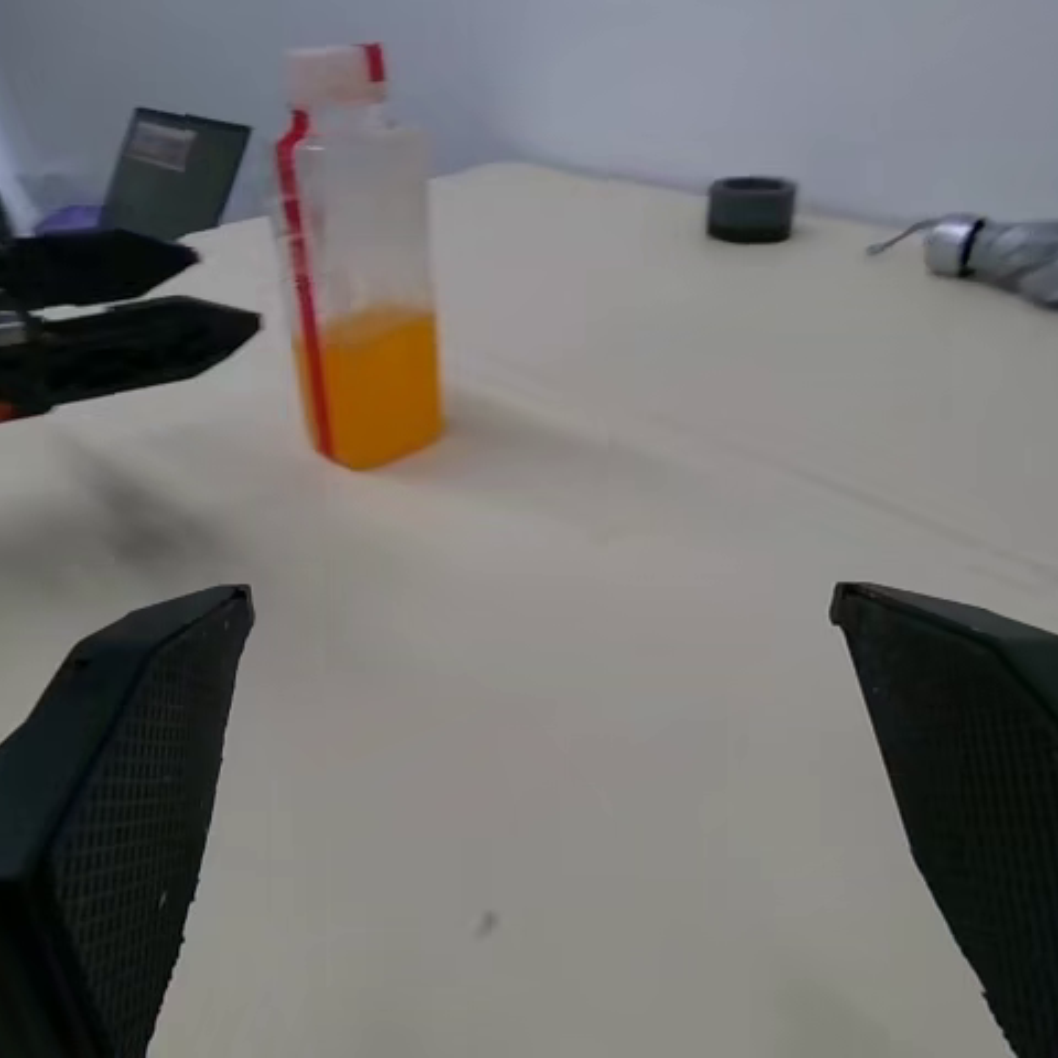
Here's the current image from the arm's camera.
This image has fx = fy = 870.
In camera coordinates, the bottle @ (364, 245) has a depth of 35.1 cm.
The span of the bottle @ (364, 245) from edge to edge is 6.2 cm.
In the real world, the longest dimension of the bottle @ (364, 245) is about 16.5 cm.
